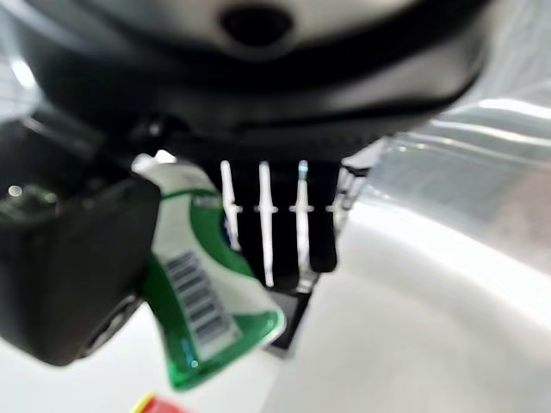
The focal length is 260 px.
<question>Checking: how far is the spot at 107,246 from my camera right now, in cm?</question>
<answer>roughly 6.0 cm</answer>
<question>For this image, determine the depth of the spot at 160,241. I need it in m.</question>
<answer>roughly 0.081 m</answer>
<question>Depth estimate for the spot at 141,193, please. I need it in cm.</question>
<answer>roughly 6.4 cm</answer>
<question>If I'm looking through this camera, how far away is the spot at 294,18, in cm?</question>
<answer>roughly 4.6 cm</answer>
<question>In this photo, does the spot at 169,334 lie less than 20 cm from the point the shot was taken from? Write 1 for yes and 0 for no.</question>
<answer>1</answer>
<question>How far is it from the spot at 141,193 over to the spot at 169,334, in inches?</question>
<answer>roughly 1.6 in</answer>
